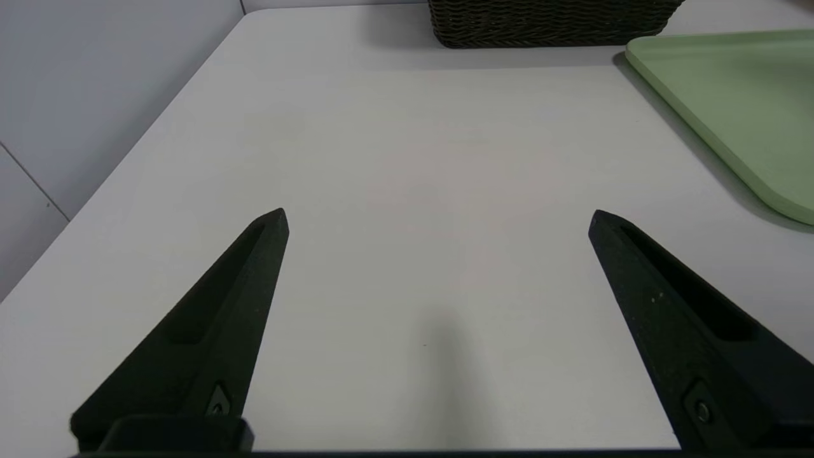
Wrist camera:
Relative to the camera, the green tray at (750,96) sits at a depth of 33.8 centimeters.
